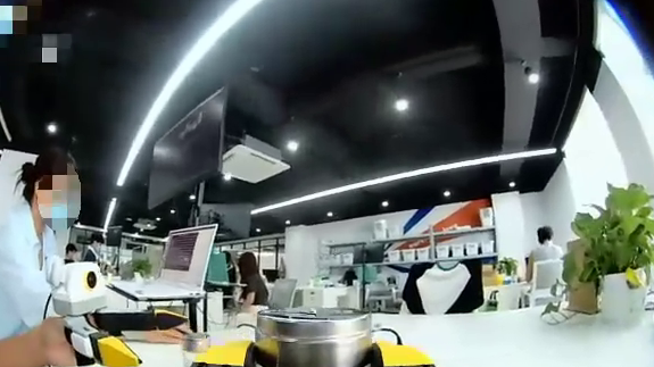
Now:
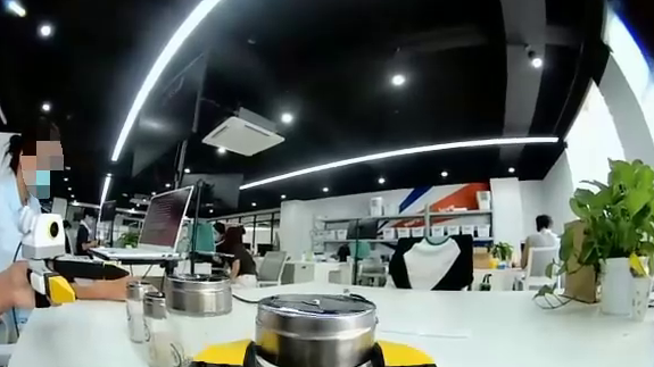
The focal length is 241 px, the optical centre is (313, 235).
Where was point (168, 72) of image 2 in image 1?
[174, 98]
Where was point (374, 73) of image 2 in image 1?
[377, 98]
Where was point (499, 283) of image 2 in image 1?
[506, 298]
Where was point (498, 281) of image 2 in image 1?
[505, 296]
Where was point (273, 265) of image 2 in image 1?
[284, 293]
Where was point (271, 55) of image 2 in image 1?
[276, 82]
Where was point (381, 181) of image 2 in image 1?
[385, 203]
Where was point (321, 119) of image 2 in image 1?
[325, 146]
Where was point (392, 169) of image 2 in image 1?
[396, 192]
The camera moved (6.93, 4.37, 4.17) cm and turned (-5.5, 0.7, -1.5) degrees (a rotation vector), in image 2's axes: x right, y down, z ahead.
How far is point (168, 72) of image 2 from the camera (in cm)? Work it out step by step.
In image 1: (174, 98)
Lens distortion: too large to triangulate
Estimated depth ~ 208.1 cm
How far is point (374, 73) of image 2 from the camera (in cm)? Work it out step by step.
In image 1: (377, 98)
Lens distortion: too large to triangulate
Estimated depth ~ 232.7 cm
